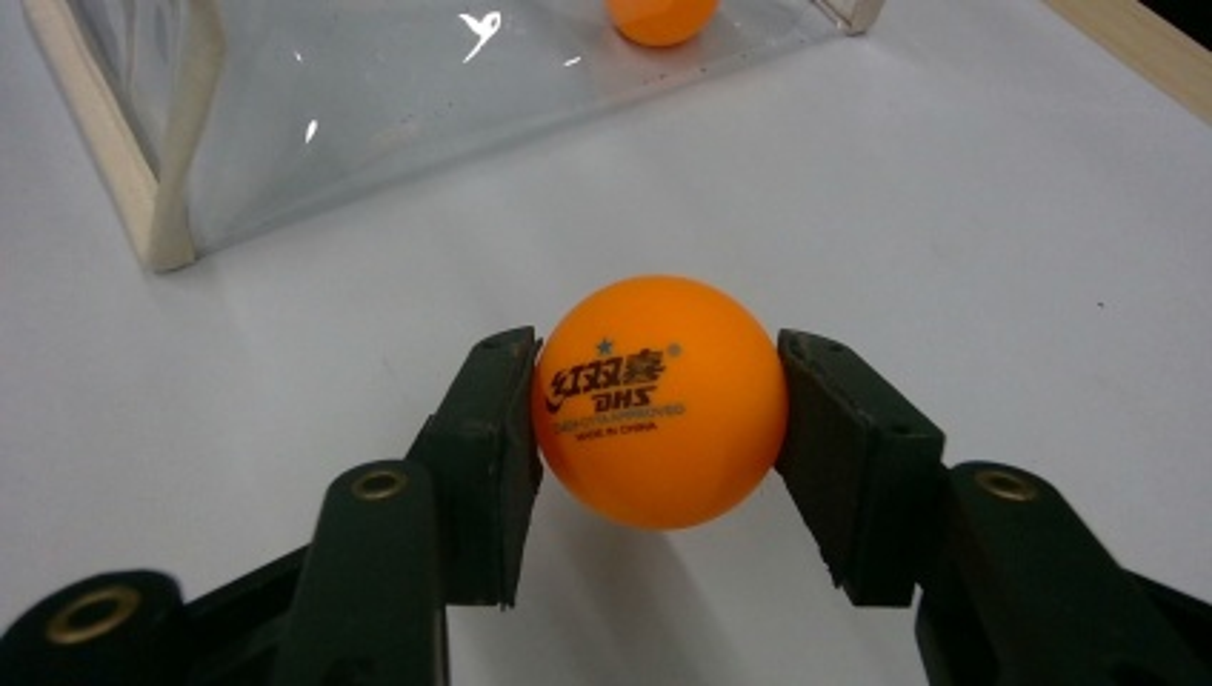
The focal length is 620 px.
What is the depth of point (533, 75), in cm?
20.1
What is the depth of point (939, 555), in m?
0.07
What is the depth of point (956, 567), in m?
0.06
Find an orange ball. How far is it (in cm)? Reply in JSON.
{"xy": [658, 393], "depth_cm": 6.8}
